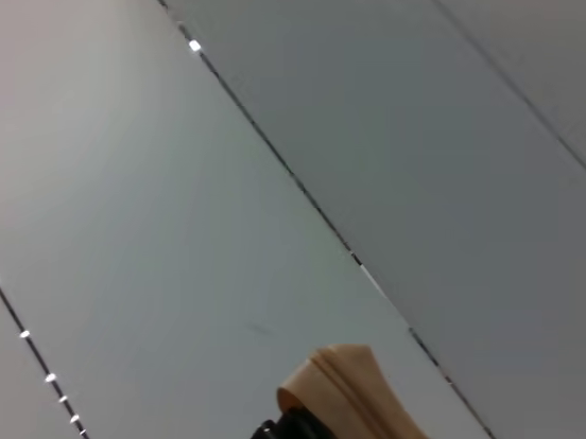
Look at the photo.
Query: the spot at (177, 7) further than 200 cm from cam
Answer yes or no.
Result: no
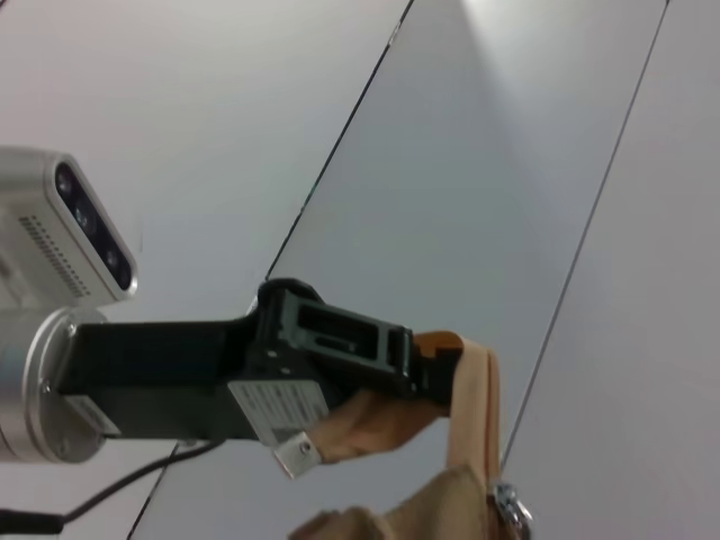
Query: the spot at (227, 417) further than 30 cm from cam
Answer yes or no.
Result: no
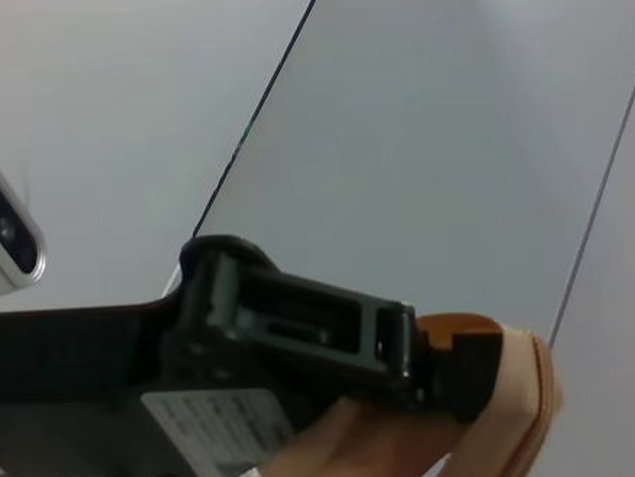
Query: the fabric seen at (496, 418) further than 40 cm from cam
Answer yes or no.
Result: no
